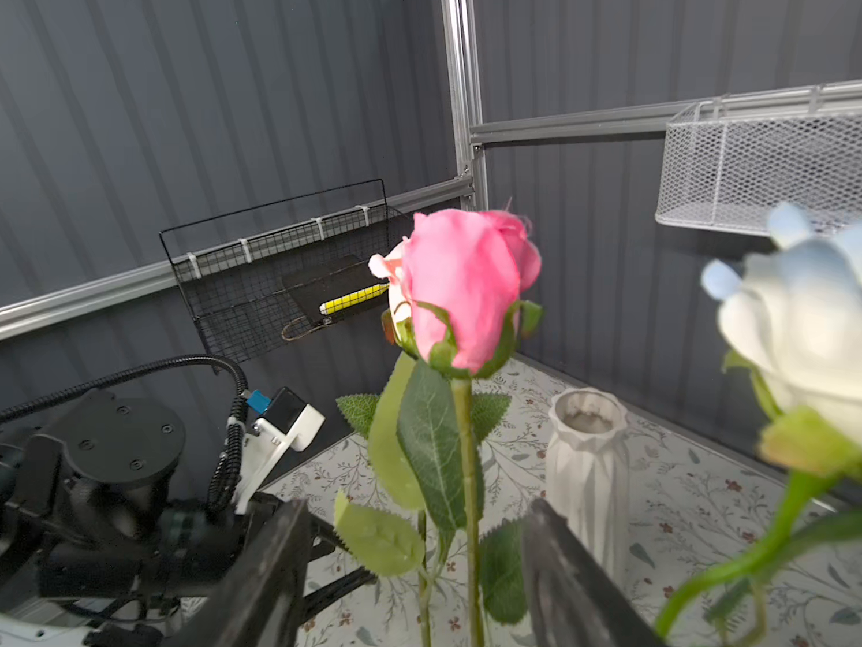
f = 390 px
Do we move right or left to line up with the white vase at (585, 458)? Pretty sure it's right.
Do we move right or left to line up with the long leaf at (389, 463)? Pretty sure it's left.
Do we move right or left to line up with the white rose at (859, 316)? Pretty sure it's right.
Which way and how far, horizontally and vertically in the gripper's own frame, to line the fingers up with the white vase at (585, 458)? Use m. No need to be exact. Shift 0.16 meters right and 0.20 meters down.
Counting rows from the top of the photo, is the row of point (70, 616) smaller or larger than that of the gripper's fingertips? The row number is larger for point (70, 616).
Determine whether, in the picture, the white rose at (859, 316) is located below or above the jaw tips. In the picture, the white rose at (859, 316) is above the jaw tips.
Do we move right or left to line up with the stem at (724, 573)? Pretty sure it's right.
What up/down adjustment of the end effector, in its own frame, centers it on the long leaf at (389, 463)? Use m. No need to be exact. The gripper should go 0.06 meters down.
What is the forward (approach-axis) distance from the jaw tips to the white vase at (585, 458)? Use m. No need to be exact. Around 0.19 meters forward.
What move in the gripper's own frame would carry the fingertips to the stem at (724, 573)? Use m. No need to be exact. Shift 0.10 meters right, 0.04 meters down and 0.01 meters forward.
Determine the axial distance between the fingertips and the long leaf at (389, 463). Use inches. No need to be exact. Roughly 3 inches ahead of the tips.
